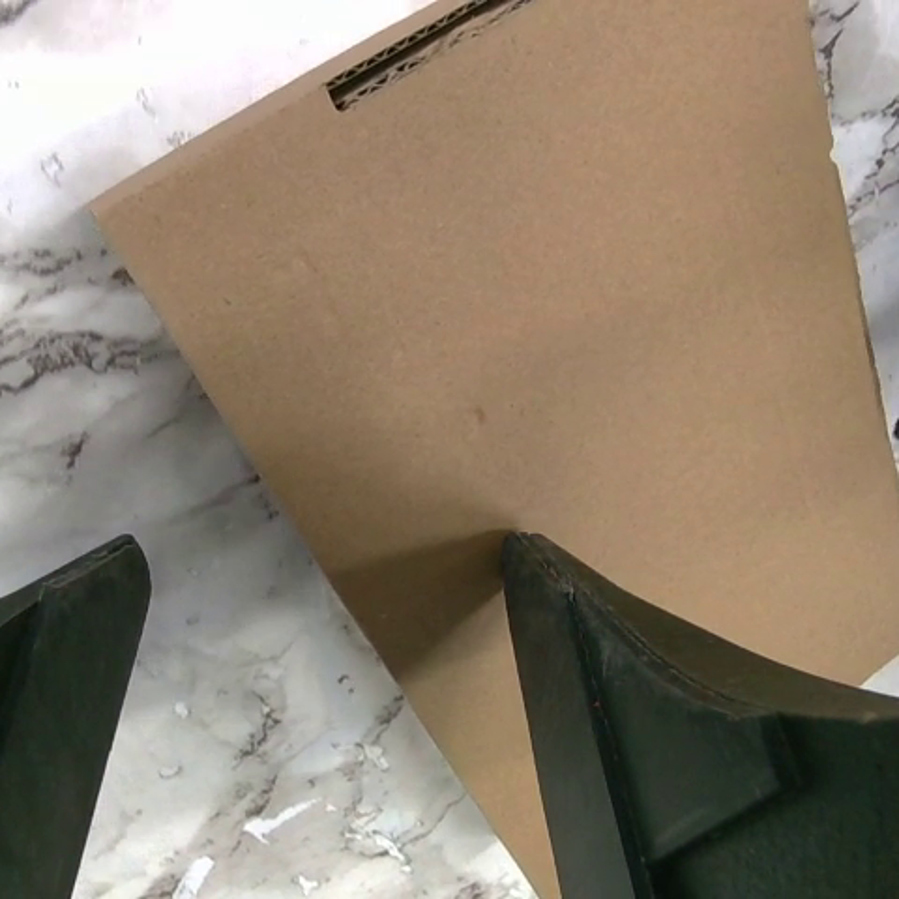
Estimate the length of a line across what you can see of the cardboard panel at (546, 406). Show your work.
Real size: about 12.8 cm
Edge pixels: (315, 556), (846, 214)
Size in pixels = sqrt((846 - 315)^2 + (556 - 214)^2) = 632 px
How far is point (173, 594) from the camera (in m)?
0.16
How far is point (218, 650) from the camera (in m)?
0.17
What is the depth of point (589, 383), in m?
0.14
